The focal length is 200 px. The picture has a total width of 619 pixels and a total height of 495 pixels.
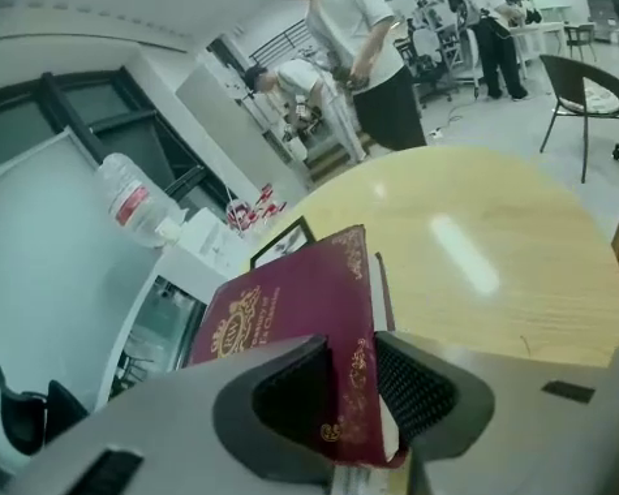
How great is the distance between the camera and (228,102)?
158.3cm

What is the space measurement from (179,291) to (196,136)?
4.867 feet

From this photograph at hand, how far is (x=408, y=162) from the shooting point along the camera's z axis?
13.27 inches

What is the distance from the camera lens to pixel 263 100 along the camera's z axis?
1845 millimetres

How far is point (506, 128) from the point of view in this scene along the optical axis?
1062 millimetres

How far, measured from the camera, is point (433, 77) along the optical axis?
2.017 m

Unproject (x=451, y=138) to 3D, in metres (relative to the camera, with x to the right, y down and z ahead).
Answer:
(1.357, -1.086, 1.464)

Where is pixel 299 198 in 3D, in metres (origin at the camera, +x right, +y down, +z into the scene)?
(-0.127, -0.559, 2.240)

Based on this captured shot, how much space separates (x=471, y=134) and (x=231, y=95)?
91.57 inches

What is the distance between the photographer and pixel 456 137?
4.704 ft

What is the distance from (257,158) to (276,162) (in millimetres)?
206

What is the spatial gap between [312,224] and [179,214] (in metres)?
0.784

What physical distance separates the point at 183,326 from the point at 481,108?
11.677 feet

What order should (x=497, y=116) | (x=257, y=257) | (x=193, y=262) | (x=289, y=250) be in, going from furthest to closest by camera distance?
(x=497, y=116) > (x=193, y=262) > (x=257, y=257) > (x=289, y=250)

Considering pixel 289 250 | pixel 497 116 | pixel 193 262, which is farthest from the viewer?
pixel 497 116

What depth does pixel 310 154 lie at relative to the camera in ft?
9.634

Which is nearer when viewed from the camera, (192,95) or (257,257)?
(257,257)

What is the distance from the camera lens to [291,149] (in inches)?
86.01

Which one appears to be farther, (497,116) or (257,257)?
(497,116)

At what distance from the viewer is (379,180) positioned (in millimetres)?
358

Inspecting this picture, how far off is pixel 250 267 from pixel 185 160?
2.098 metres

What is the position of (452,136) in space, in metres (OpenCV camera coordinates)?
(1.396, -1.134, 1.480)

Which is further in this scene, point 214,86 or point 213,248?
point 214,86
